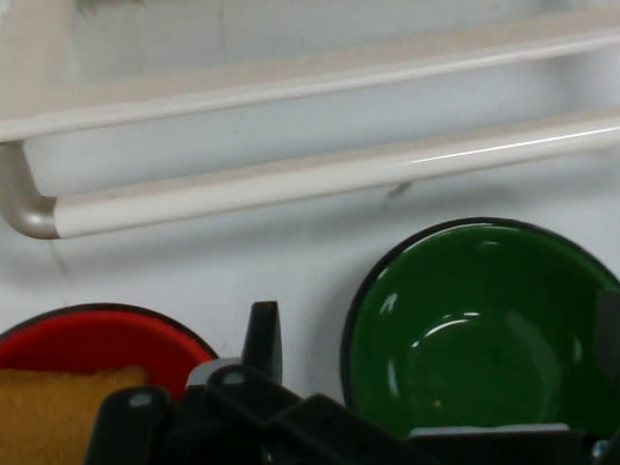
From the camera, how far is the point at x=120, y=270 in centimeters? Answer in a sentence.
The distance from the camera to the point at x=120, y=270 comes out to 44.2 cm.
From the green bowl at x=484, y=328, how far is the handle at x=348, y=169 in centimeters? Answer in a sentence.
The handle at x=348, y=169 lies at a distance from the green bowl at x=484, y=328 of about 14.4 cm.
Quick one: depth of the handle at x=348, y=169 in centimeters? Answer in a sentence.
The distance between the lens and the handle at x=348, y=169 is 32.0 cm.
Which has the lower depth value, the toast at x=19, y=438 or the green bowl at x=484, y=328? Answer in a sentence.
Weighing the toast at x=19, y=438 against the green bowl at x=484, y=328 for camera distance, the nearer is the toast.
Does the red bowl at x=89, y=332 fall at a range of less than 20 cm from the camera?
No.
